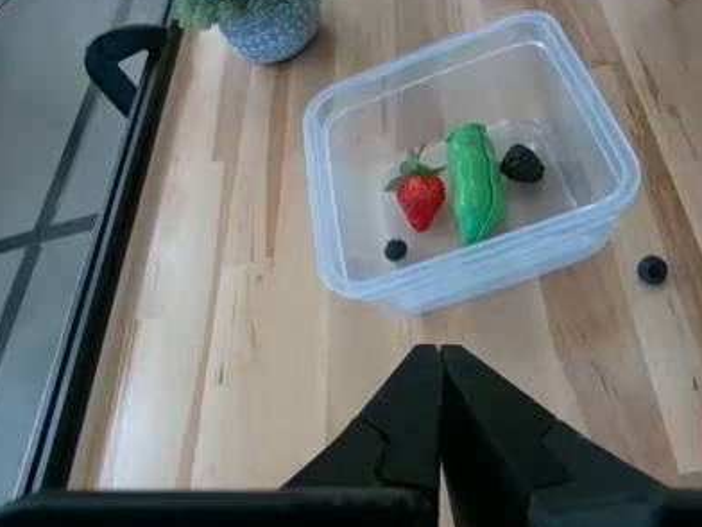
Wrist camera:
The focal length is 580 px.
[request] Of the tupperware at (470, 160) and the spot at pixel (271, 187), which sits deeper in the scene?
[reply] The spot at pixel (271, 187).
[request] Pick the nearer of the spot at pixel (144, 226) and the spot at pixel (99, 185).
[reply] The spot at pixel (144, 226).
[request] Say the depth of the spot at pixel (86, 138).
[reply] 252.0 cm.
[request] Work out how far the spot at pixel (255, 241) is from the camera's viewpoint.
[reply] 43.1 cm.
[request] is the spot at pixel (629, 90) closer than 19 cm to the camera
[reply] No.
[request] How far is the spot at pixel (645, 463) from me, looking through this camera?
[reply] 25.4 cm.
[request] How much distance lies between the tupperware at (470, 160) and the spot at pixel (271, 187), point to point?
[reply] 16.8 cm.
